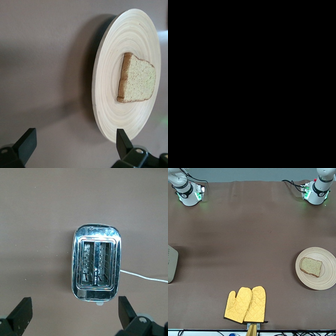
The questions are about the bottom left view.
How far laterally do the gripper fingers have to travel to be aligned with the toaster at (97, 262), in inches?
The lateral shift required before the jaws line up with the toaster at (97, 262) is 2.1 inches right.
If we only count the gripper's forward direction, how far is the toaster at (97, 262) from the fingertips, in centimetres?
Projected onto the approach axis, the distance from the fingertips to the toaster at (97, 262) comes to 30.2 centimetres.
